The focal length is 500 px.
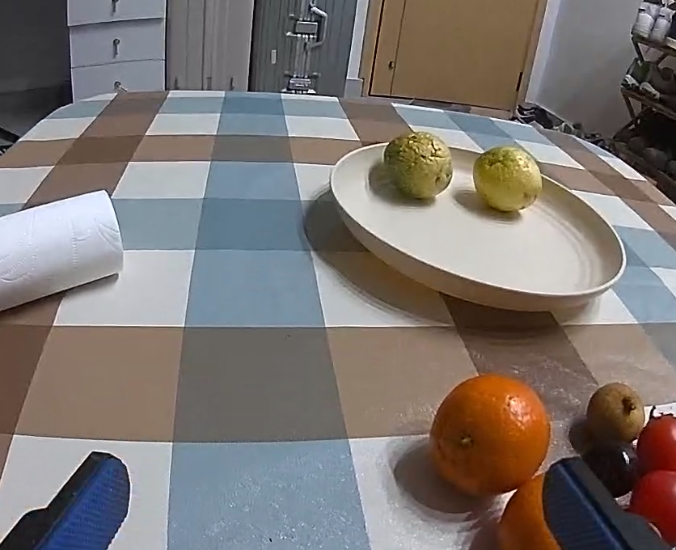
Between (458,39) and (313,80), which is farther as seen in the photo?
(458,39)

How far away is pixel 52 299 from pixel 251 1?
5.767ft

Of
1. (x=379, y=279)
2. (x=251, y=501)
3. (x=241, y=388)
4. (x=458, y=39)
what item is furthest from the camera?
(x=458, y=39)

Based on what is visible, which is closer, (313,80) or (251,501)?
(251,501)

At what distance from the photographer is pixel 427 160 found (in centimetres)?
36.3

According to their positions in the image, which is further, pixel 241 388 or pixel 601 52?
pixel 601 52

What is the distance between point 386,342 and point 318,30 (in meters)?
1.788

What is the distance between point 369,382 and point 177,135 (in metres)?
0.349

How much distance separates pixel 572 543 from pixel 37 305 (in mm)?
269

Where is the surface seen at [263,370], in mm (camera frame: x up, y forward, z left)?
(-44, 227, 35)

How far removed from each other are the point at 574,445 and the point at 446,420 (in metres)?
0.085

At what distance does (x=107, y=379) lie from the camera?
0.680 ft

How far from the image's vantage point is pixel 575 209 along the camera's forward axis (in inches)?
15.08

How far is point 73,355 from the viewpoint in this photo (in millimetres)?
216

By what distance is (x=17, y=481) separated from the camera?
15.5 centimetres

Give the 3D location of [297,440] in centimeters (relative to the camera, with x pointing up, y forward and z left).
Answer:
(-6.8, 19.7, 1.7)

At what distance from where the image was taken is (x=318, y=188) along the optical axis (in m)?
0.394

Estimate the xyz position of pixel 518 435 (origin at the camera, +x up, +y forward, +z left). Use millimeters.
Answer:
(-56, 162, -64)

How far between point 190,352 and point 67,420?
6.9 cm

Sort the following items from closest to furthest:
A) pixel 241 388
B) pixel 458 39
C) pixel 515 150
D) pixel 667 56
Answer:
pixel 241 388, pixel 515 150, pixel 667 56, pixel 458 39

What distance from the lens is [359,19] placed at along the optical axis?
2410 millimetres

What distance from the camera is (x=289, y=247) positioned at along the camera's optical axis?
319mm

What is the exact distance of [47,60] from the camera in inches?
80.12
